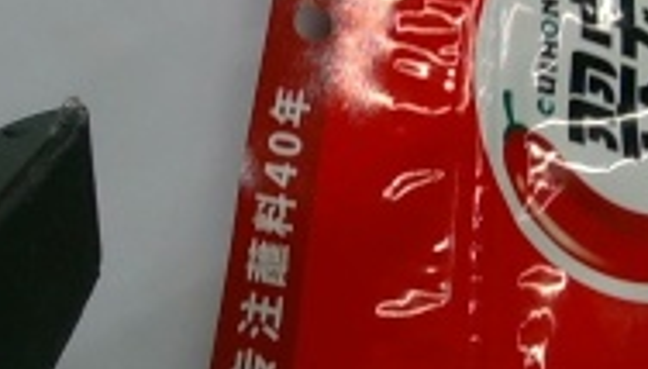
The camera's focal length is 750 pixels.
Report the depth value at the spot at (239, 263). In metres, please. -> about 0.133 metres
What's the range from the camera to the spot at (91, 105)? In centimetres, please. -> about 16.0 centimetres
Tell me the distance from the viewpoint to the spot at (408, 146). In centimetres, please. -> about 14.6 centimetres
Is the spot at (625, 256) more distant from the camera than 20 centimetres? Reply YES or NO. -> NO
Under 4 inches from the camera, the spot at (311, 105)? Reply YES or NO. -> NO
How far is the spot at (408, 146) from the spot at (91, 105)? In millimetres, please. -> about 69 millimetres
